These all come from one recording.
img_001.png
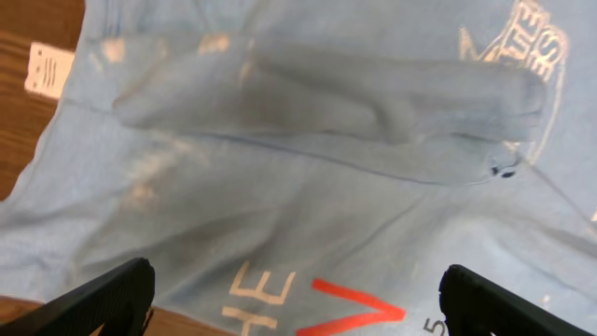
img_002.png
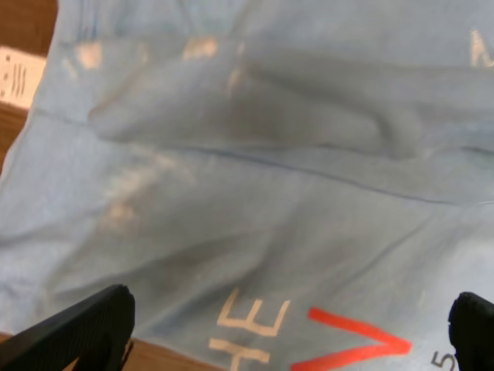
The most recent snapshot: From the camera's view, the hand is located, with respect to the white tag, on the right.
